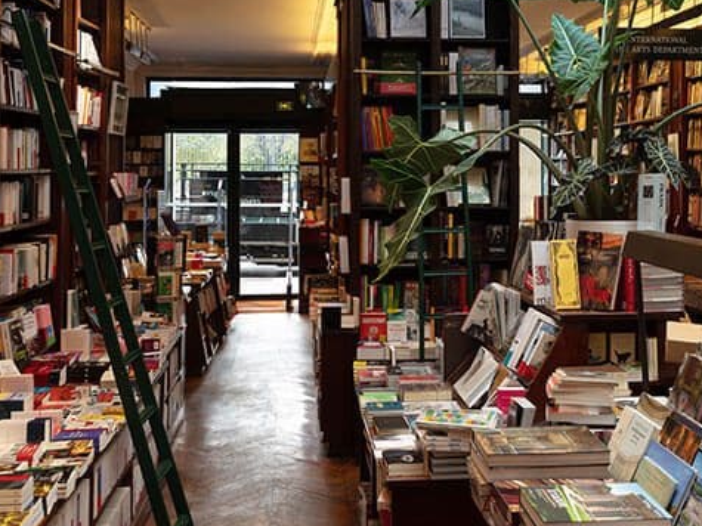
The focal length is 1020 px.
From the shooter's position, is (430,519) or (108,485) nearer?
(430,519)

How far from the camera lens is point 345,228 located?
258 inches

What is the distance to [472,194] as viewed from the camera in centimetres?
619

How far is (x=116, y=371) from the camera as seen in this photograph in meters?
4.10

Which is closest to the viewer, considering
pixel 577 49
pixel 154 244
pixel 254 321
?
pixel 577 49

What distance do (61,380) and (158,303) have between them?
82.4 inches

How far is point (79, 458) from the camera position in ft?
11.9

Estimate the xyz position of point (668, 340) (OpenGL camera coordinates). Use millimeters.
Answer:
(1019, -253, -3206)

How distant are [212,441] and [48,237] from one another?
173 cm

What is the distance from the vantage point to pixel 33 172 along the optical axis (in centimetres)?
524

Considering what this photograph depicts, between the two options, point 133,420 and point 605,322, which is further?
point 133,420

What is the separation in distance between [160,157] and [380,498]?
1037 cm

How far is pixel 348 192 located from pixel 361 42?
0.91m

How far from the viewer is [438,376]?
4542mm

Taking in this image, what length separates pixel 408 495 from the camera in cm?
333

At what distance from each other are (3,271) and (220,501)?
1532mm

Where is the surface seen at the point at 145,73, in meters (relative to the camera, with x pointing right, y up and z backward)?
(-2.75, 2.59, -14.26)

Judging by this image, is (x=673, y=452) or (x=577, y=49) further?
(x=577, y=49)

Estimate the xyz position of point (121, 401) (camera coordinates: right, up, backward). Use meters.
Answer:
(-0.89, -0.54, -4.27)

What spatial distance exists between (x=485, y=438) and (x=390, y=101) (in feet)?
13.7

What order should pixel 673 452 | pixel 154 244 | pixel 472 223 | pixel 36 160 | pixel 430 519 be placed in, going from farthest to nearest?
pixel 154 244, pixel 472 223, pixel 36 160, pixel 430 519, pixel 673 452

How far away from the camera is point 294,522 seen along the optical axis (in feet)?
16.1

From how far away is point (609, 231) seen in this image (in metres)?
3.48
